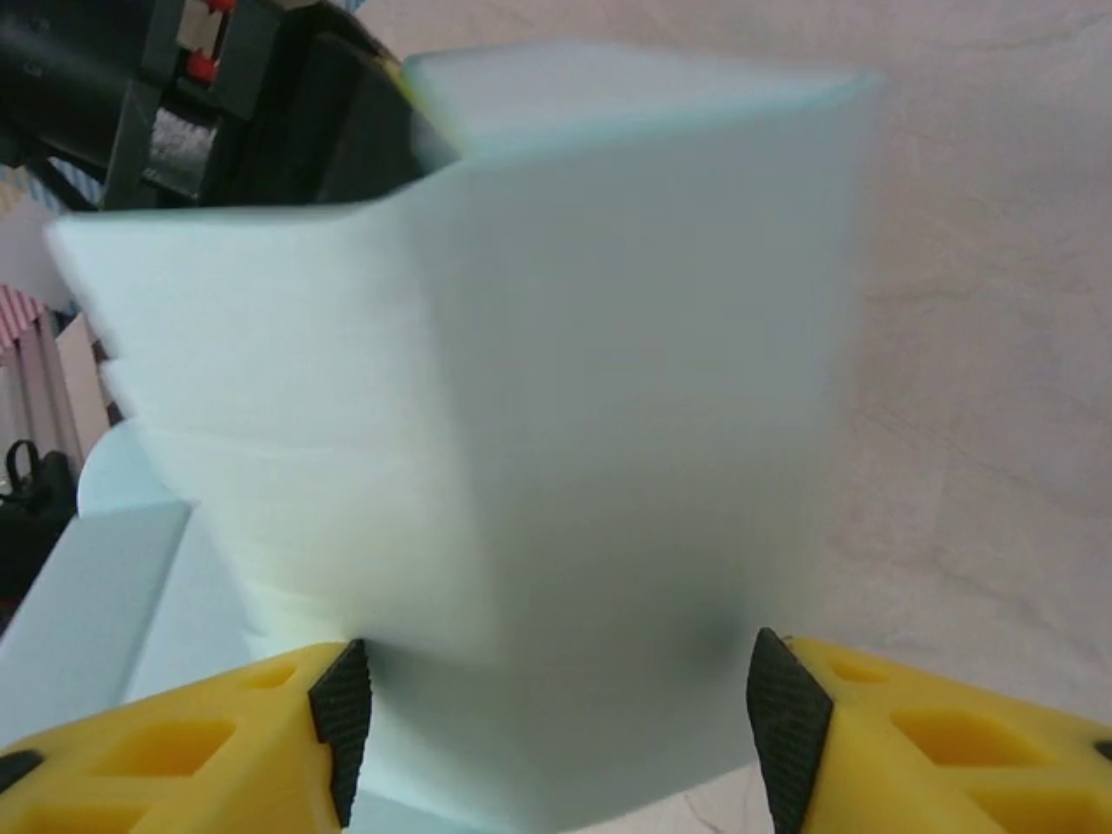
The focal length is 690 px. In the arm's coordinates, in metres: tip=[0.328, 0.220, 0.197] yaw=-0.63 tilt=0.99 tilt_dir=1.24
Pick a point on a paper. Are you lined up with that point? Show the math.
Paper: pixel (492, 421)
Spot straight below the gripper: (771, 727)
Error right in the picture ≈ 0.005 m, after correcting for the viewing angle (in raw pixels, the point is left of the landing spot)
Error up in the picture ≈ 0.024 m
Picture right, in the arm's axes = (cos(yaw), sin(yaw)) = (cos(-0.63), sin(-0.63)) = (0.808, -0.589)
Picture up, in the arm's axes = (-sin(yaw), cos(yaw)) = (0.589, 0.808)
Move = error right × picture right + error up × picture up = 0.005 × (0.808, -0.589) + 0.024 × (0.589, 0.808) = (0.018, 0.016) m
Goal = tip + move = (0.328, 0.220) + (0.018, 0.016) = (0.346, 0.236) m
Distance to move = √(0.018² + 0.016²) = 0.024 m
Lined up (within 0.02 m)? 0.024 ≥ 0.02, so no
